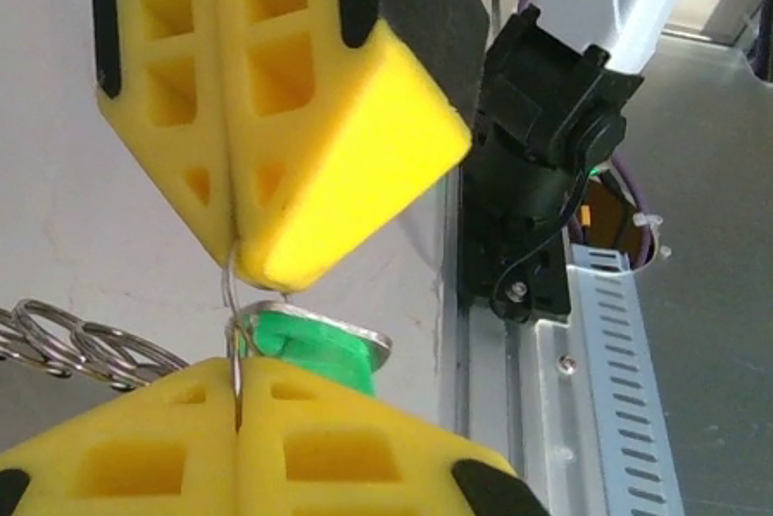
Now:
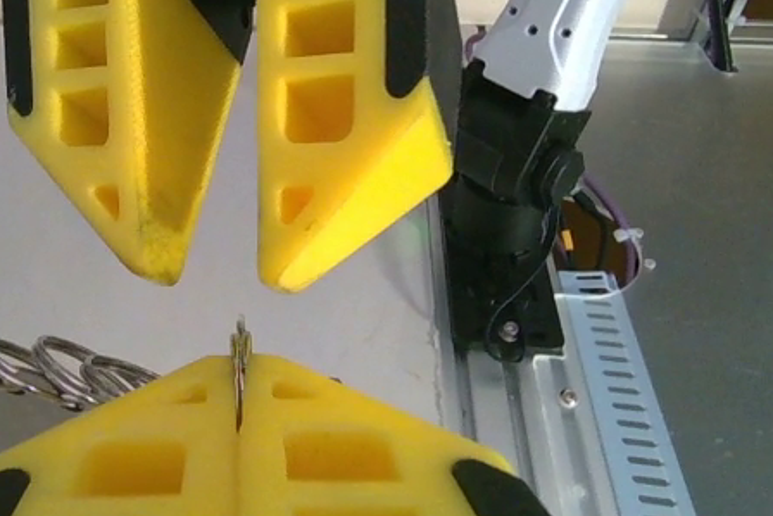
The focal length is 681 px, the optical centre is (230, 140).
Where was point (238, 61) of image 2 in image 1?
moved
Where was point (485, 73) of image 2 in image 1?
[539, 22]
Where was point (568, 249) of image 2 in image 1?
[585, 225]
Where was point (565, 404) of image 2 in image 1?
[563, 370]
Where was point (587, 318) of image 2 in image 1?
[596, 292]
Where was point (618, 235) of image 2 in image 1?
[637, 219]
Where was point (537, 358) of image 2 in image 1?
[541, 322]
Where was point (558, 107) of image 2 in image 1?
[609, 67]
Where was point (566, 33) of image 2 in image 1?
out of view
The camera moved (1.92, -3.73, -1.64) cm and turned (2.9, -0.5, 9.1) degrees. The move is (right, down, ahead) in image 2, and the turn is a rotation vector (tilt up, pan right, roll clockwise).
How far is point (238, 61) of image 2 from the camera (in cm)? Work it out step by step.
Match in image 1: it moved, so can't triangulate
Estimated depth ≈ 16.1 cm
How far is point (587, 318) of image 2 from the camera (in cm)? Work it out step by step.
Match in image 1: (596, 292)
Lens distortion: small
Without the rotation = (596, 292) rotated by (-2.9, 0.5, -9.1) degrees = (630, 268)
Parallax in y = 268 - 318 = -50 px
Pixels from centre = 268 - 140 = 128 px
Depth = (focal length · move down - pixels from centre · move ahead) / parallax = (681 · (-3.73) - 128 · (-1.64)) / (-50) = (-2540.13 - (-209.92)) / (-50) = -2330.21 / (-50) = 46.6 cm
